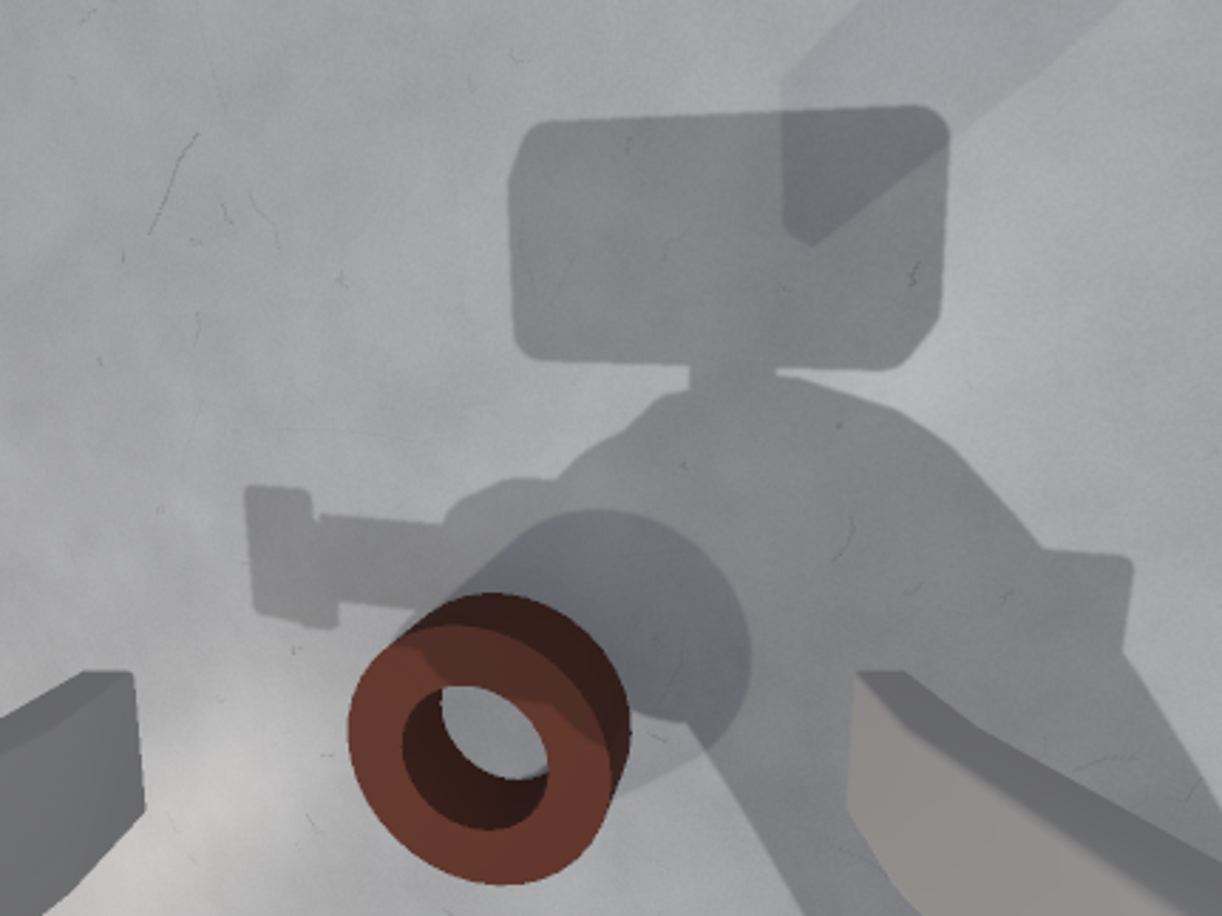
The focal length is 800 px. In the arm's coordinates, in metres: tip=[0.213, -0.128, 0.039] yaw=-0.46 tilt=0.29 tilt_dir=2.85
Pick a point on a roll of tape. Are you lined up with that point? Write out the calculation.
Roll of tape: pixel (463, 795)
Going straight down, the gripper lands at: (592, 611)
Offset right in the picture ≈ -0.025 m
Offset up in the picture ≈ -0.041 m
Picture right, in the arm's axes = (cos(yaw), sin(yaw)) = (cos(-0.46), sin(-0.46)) = (0.896, -0.444)
Picture up, in the arm's axes = (-sin(yaw), cos(yaw)) = (0.444, 0.896)
Move = offset right * picture right + offset up * picture up = -0.025 * (0.896, -0.444) + (-0.041) * (0.444, 0.896) = (-0.041, -0.026) m
Target = tip + move = (0.213, -0.128) + (-0.041, -0.026) = (0.172, -0.154) m
Distance to move = sqrt((-0.041)^2 + (-0.026)^2) = 0.049 m
Lined up (within 0.02 m)? 0.049 >= 0.02, so no
